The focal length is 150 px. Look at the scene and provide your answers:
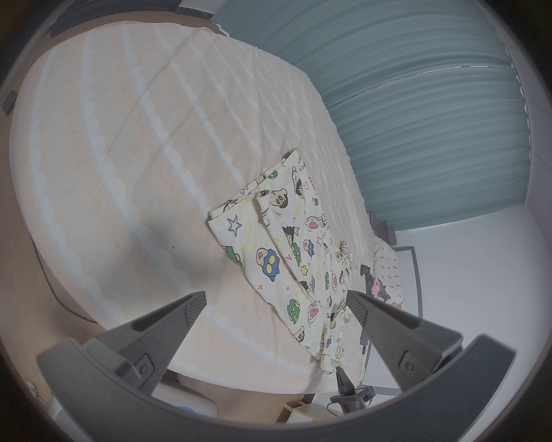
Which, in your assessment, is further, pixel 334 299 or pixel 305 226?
pixel 334 299

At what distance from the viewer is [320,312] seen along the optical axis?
33.0 centimetres

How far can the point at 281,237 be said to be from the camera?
240mm

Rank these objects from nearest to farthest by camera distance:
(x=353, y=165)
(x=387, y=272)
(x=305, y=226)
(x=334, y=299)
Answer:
(x=305, y=226), (x=334, y=299), (x=387, y=272), (x=353, y=165)

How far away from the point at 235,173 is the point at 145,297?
0.655 feet

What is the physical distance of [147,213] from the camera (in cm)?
12.3

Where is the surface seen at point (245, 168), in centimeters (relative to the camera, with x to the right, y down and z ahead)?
(-4.9, -8.8, 23.9)

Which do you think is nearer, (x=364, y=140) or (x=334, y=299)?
(x=334, y=299)

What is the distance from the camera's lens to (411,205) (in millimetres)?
1355

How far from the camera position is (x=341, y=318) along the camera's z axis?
0.426m

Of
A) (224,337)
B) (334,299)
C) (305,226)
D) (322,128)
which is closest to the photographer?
(224,337)

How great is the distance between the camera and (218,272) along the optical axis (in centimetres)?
17.1

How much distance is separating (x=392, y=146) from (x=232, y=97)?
152.4 centimetres

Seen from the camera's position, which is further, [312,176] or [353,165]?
[353,165]

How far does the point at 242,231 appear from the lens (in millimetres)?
191

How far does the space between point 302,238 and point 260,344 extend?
0.744 feet

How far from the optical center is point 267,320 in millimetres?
212

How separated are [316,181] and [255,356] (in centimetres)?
46.1

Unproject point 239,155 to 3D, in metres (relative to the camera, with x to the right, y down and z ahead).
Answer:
(-0.060, -0.109, 0.233)

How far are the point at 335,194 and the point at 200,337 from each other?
0.623 m

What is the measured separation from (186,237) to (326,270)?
0.353 metres

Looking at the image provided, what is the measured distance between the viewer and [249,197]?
0.209 meters

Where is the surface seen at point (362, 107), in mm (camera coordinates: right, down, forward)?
(762, -992, 981)
